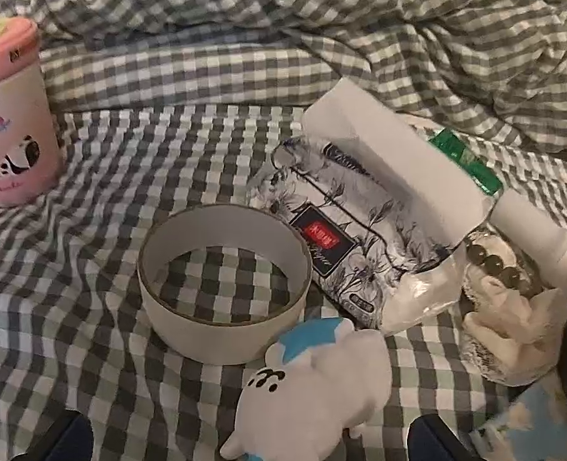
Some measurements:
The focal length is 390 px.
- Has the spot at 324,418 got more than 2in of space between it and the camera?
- Yes
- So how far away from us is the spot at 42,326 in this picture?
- 16.0cm
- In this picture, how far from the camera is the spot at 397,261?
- 18.6cm
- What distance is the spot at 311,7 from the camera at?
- 27.4cm
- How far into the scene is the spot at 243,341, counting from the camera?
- 15.4cm
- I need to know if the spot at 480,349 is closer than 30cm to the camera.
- Yes
